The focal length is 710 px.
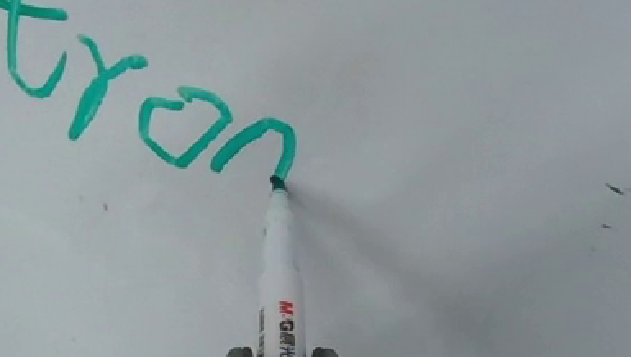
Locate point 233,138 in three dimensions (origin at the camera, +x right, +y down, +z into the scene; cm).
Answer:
(-2.1, -1.0, 18.4)

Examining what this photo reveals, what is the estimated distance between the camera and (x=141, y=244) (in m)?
0.22

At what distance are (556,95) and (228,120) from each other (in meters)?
0.08

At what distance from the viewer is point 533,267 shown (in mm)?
167

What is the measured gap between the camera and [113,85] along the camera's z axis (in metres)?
0.19

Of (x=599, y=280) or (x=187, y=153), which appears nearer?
(x=599, y=280)

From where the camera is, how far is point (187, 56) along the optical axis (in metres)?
0.18

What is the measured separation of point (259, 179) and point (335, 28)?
1.83 inches

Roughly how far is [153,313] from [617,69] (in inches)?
6.14

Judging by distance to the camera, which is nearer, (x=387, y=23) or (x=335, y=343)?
(x=387, y=23)

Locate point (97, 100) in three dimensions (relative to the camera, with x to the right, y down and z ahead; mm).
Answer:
(-59, -21, 196)

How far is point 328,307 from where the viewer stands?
0.20 m

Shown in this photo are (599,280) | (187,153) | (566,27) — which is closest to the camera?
(566,27)

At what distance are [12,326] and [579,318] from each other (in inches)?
8.00

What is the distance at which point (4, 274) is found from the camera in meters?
0.25

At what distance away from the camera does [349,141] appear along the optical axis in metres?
0.17

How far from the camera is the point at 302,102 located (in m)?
0.17

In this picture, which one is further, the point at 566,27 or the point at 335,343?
the point at 335,343

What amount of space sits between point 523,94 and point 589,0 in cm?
2.2

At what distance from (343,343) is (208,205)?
0.06 m

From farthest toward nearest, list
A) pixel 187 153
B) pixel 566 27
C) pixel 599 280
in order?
pixel 187 153
pixel 599 280
pixel 566 27

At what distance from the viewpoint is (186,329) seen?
226 millimetres

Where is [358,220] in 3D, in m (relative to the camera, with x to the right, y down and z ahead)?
(0.011, 0.011, 0.181)
